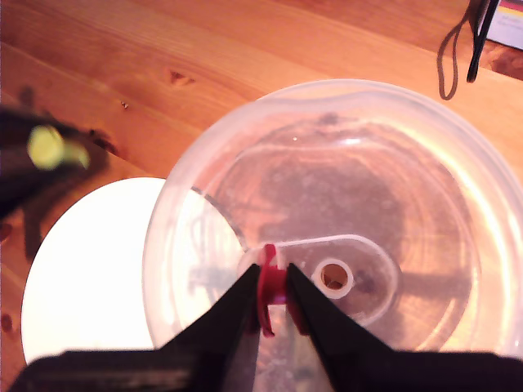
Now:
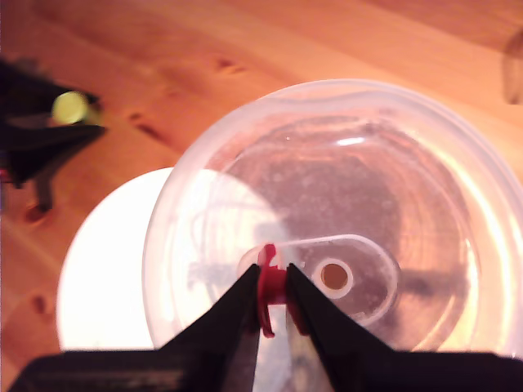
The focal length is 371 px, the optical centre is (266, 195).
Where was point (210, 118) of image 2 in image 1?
[164, 129]
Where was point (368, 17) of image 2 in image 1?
[310, 24]
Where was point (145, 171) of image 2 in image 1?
[103, 185]
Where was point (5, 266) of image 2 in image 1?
out of view
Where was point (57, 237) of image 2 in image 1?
[20, 255]
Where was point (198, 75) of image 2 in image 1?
[151, 88]
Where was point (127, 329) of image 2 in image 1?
[90, 341]
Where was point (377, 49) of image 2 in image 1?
[319, 55]
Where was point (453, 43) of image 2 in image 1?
[389, 45]
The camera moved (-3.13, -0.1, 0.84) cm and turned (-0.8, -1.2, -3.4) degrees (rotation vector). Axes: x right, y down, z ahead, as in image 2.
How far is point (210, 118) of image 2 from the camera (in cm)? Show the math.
Match in image 1: (164, 129)
Lens distortion: small
Without the rotation = (164, 129) rotated by (0.8, 1.2, 3.4) degrees = (176, 118)
Disparity in x = 176 - 210 = -34 px
Pixels from centre = 176 - 266 = -90 px
Depth = (focal length × move right - pixels from centre × move ahead) / disparity = (371 × (-3.13) - (-90) × 0.84) / (-34) = (-1161.23 - (-75.6)) / (-34) = -1085.63 / (-34) = 31.9 cm
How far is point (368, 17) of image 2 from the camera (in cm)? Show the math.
Match in image 1: (310, 24)
Lens distortion: small
Without the rotation = (310, 24) rotated by (0.8, 1.2, 3.4) degrees = (329, 20)
Disparity in x = 329 - 368 = -39 px
Pixels from centre = 329 - 266 = 63 px
Depth = (focal length × move right - pixels from centre × move ahead) / disparity = (371 × (-3.13) - 63 × 0.84) / (-39) = (-1161.23 - 52.92) / (-39) = -1214.15 / (-39) = 31.1 cm
